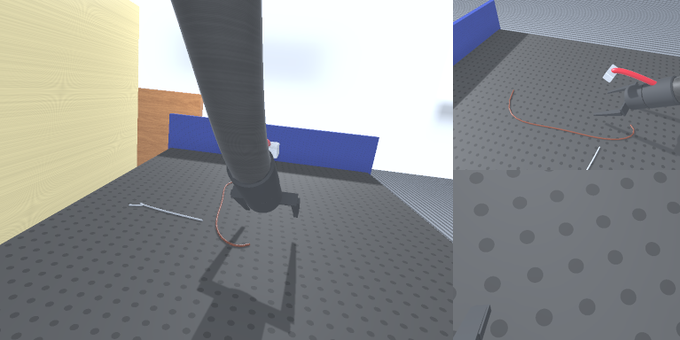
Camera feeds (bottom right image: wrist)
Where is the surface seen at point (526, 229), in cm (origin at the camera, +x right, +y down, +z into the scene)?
(-2.4, -1.6, 16.6)

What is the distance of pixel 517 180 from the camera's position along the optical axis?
178mm

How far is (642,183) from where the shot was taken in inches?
7.21

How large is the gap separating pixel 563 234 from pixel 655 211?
62 mm

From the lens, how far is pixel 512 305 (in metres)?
0.150

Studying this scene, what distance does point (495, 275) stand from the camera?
0.155m

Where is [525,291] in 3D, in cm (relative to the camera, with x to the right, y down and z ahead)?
(-2.3, 2.0, 15.3)

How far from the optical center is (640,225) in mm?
172

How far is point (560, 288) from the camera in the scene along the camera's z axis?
0.508 feet

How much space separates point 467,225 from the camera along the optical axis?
6.48 inches

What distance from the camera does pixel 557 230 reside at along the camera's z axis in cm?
16.7

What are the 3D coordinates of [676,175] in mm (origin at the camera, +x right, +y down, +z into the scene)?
(76, -55, 187)

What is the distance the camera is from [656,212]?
0.176 metres
